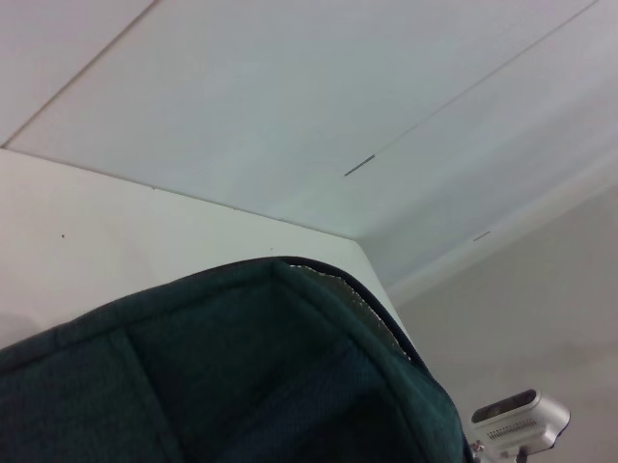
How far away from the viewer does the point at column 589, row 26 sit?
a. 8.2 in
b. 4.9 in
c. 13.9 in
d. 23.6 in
d
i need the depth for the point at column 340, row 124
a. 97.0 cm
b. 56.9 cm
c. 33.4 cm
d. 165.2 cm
b
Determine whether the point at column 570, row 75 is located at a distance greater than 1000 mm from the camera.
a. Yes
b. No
b
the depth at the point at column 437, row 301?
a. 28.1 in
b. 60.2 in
b
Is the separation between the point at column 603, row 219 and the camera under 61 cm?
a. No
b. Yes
a
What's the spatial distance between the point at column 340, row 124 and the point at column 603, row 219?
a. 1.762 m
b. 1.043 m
b
